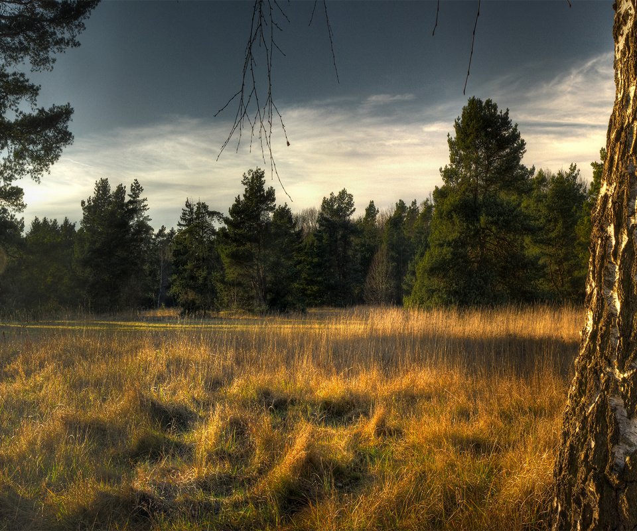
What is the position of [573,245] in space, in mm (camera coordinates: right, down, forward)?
(13670, -1049, 22062)

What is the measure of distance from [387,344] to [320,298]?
2796 cm

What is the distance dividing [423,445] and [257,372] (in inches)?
126

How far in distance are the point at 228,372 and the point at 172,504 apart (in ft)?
11.4

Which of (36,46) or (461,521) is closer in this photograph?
(461,521)

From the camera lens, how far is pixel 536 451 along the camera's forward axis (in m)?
2.86

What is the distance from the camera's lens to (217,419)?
11.9 feet

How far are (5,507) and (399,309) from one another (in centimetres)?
1140

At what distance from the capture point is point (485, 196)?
1633 cm

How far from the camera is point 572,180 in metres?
23.0

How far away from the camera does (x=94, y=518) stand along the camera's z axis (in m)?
2.45

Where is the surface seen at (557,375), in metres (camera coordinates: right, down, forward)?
(3.28, 1.51, 5.66)

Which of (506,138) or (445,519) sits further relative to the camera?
(506,138)

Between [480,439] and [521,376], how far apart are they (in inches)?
102

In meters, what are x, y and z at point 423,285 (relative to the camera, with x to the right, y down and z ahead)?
(4.28, 0.82, 16.77)

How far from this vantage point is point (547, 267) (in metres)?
22.0

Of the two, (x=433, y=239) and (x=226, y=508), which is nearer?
(x=226, y=508)

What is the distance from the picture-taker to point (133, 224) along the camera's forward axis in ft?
102

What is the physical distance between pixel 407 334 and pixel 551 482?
6.70 meters

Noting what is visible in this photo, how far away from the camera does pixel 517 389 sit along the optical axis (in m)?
4.78

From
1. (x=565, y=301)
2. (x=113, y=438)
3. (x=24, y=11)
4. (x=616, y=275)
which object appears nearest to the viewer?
(x=616, y=275)

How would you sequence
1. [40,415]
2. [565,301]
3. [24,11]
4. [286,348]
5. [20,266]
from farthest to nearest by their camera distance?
[20,266], [565,301], [24,11], [286,348], [40,415]

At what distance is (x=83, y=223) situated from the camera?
117 ft
